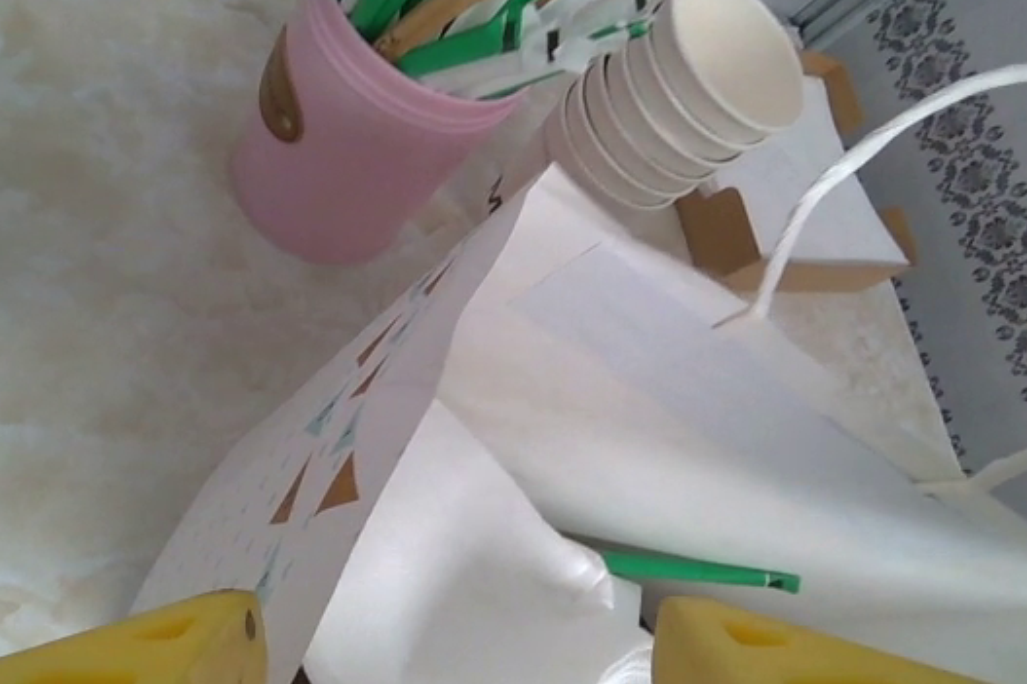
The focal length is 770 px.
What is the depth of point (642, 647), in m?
0.158
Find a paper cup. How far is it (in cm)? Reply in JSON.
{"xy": [725, 53], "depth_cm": 36.3}
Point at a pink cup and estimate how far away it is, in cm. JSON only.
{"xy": [347, 145], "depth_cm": 34.1}
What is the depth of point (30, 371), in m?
0.344
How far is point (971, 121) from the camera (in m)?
0.725
